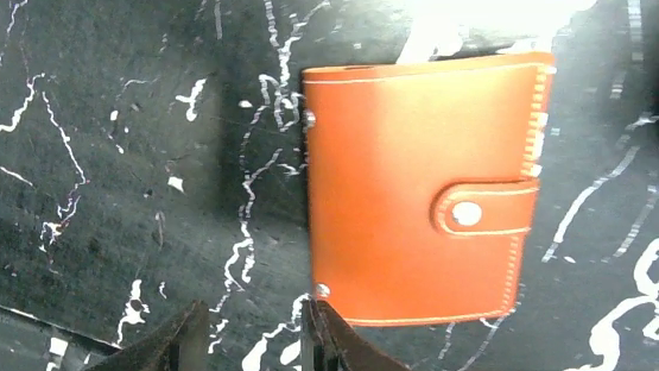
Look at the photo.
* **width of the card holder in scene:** 8.3 centimetres
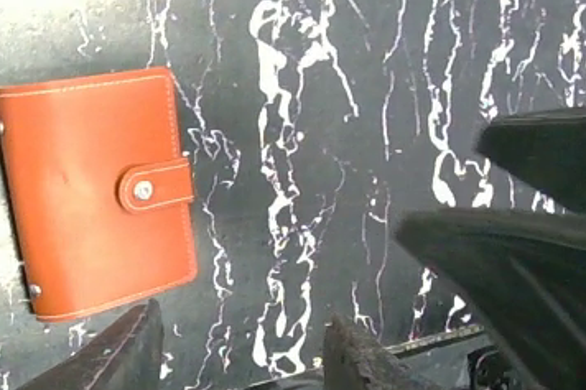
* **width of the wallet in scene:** 8.1 centimetres
